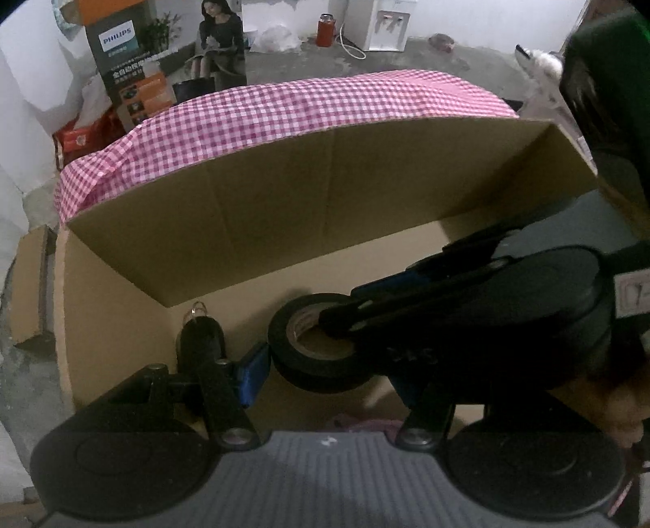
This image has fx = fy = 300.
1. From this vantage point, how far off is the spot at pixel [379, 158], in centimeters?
15.0 cm
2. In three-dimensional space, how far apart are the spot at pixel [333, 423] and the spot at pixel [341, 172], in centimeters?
14.0 cm
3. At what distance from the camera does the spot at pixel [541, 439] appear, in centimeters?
4.9 cm
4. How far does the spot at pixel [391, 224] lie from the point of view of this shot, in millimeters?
217 mm
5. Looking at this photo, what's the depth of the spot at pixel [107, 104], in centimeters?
71.6 cm
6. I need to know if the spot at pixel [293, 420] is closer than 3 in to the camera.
no
